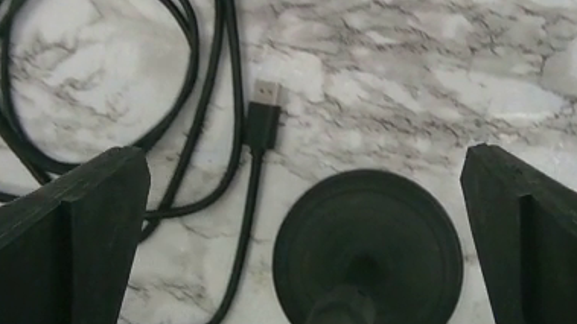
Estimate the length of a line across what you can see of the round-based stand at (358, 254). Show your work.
True size ≈ 10.5 cm
Opposite edges: (280, 231), (460, 285)
Size in pixels = √((460 − 280)² + (285 − 231)²) = 188 px
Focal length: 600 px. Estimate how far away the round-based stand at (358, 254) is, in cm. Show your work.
Depth = focal length × true size / size in pixels = 600 × 10.5 / 188 = 33.5 cm
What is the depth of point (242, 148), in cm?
36.5
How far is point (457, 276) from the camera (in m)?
0.33
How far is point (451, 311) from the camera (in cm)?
33.1
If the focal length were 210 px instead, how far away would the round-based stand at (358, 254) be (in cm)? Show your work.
Depth = focal length × true size / size in pixels = 210 × 10.5 / 188 = 11.7 cm
